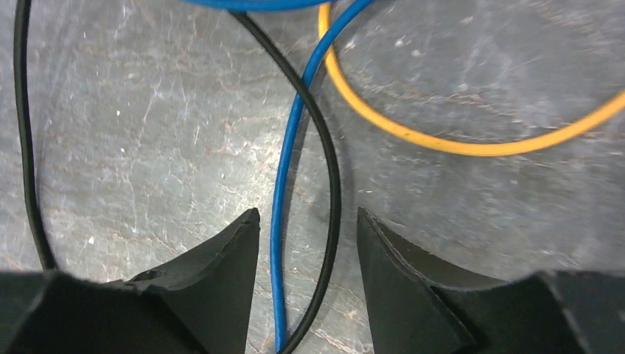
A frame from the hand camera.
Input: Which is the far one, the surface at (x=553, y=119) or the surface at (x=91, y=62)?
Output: The surface at (x=91, y=62)
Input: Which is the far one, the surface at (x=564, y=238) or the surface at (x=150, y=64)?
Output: The surface at (x=150, y=64)
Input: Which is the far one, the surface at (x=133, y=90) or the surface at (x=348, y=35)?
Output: The surface at (x=133, y=90)
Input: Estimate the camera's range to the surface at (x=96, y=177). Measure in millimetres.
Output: 230 mm
